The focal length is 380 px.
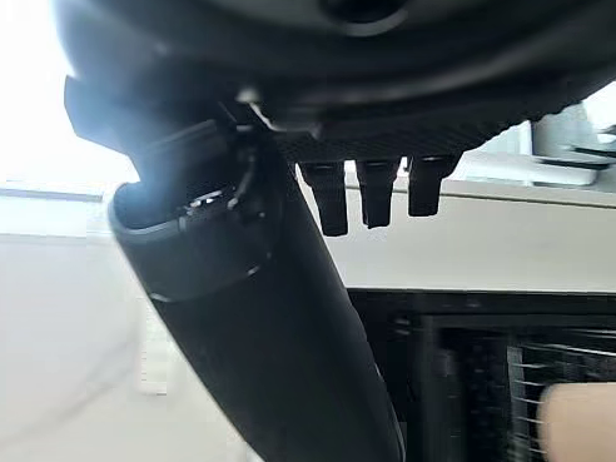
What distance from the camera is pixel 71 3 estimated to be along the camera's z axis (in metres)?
0.042

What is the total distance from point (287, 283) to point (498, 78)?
0.130 feet

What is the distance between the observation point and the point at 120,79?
0.048 metres

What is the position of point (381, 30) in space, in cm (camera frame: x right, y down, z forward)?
(0.8, -2.2, 4.2)

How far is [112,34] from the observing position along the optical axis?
43 millimetres

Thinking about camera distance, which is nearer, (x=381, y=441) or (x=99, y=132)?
(x=99, y=132)

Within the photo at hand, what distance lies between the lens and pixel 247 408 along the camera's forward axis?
67 millimetres

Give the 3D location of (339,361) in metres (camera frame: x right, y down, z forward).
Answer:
(0.006, 0.024, 0.069)

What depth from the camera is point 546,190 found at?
376 mm

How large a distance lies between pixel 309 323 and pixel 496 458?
0.379 meters

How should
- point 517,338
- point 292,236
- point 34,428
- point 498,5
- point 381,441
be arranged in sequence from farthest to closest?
point 34,428 > point 517,338 > point 381,441 > point 292,236 > point 498,5

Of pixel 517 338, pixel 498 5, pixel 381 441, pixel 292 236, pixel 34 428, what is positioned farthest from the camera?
pixel 34 428

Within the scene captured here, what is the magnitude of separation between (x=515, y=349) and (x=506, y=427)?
0.073 metres

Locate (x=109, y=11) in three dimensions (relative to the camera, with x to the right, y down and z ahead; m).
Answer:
(-0.021, -0.023, 0.042)

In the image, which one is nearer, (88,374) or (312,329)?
(312,329)

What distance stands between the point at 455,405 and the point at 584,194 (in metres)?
0.254

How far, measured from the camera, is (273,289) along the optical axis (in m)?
0.058

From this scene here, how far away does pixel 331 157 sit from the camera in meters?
0.085

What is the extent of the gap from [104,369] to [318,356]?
27.69 inches

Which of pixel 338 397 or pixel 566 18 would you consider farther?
pixel 338 397

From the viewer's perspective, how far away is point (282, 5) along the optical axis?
3.9cm

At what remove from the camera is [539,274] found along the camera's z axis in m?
0.358

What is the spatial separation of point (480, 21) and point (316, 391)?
0.060 metres
